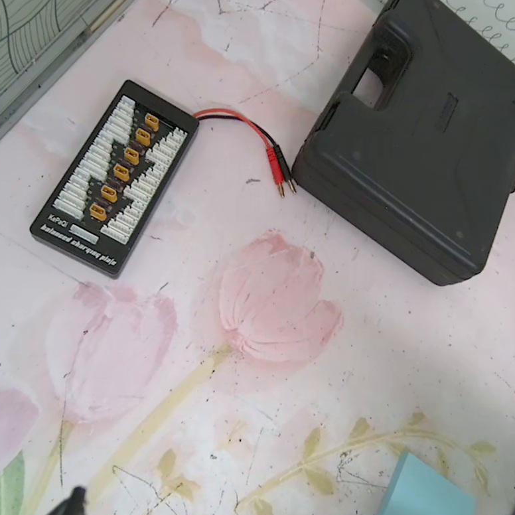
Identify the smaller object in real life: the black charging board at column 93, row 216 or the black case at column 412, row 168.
the black charging board
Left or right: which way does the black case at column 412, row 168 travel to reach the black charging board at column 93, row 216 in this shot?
left
